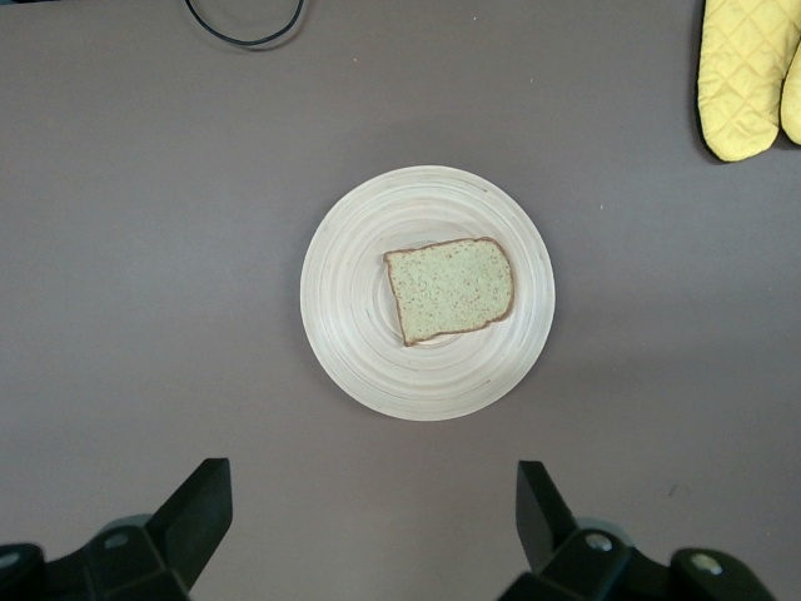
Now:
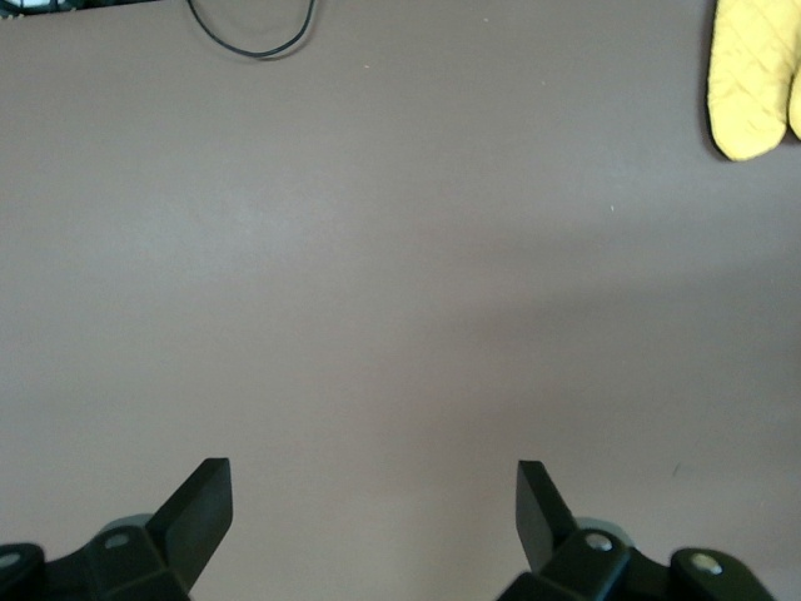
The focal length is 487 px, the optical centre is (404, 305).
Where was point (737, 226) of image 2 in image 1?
[731, 229]
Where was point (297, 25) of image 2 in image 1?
[288, 16]
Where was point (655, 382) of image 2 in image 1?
[647, 391]
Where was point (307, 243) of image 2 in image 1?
[287, 232]
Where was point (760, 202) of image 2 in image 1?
[754, 205]
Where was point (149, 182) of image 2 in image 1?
[132, 165]
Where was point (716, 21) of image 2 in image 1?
[704, 25]
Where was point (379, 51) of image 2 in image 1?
[368, 44]
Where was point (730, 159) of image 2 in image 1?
[721, 160]
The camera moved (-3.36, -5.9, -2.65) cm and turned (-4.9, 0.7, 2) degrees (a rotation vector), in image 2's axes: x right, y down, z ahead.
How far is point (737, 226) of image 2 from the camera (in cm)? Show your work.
In image 1: (731, 229)
Lens distortion: small
Corrected for the turn = (731, 229) rotated by (4.9, -0.7, -2) degrees = (725, 175)
Shift in y = 175 − 226 = -51 px
Pixels from centre = 175 − 305 = -130 px
Depth = (focal length × move down − pixels from centre × move ahead) ÷ shift = (487 × (-5.9) − (-130) × (-2.65)) ÷ (-51) = (-2873.3 − 344.5) ÷ (-51) = -3217.8 ÷ (-51) = 63.1 cm
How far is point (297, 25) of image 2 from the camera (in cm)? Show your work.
In image 1: (288, 16)
Lens distortion: small
Corrected for the turn = (288, 16) rotated by (4.9, -0.7, -2) degrees = (263, -40)
Shift in y = -40 − 25 = -65 px
Pixels from centre = -40 − 305 = -345 px
Depth = (focal length × move down − pixels from centre × move ahead) ÷ shift = (487 × (-5.9) − (-345) × (-2.65)) ÷ (-65) = (-2873.3 − 914.25) ÷ (-65) = -3787.55 ÷ (-65) = 58.3 cm
